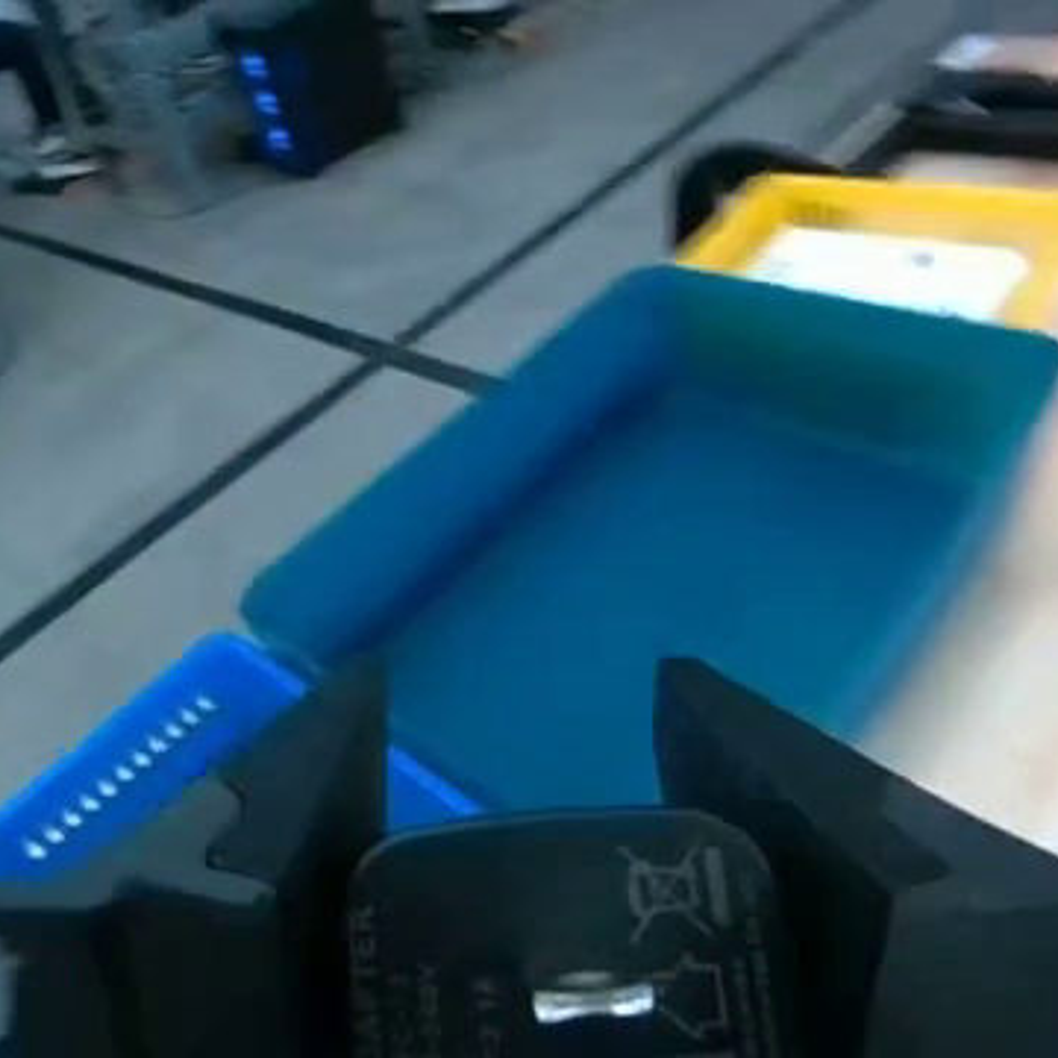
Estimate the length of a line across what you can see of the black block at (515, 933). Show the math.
Physical size ≈ 3.1 cm
Edge pixels: (345, 933), (783, 933)
Size in pixels = 783 - 345 = 438 px
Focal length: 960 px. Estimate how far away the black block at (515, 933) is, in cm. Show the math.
Depth = focal length × physical size / size in pixels = 960 × 3.1 / 438 = 6.8 cm
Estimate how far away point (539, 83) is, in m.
3.465
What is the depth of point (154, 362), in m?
2.555
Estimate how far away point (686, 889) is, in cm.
6.8
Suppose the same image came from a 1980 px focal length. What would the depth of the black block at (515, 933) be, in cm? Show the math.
Depth = focal length × physical size / size in pixels = 1980 × 3.1 / 438 = 14.0 cm
